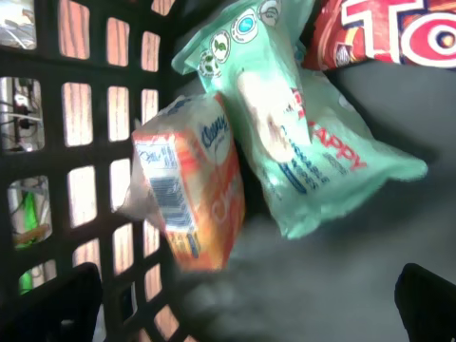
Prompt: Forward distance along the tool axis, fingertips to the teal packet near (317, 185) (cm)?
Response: 4.5

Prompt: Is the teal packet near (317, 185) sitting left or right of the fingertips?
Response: right

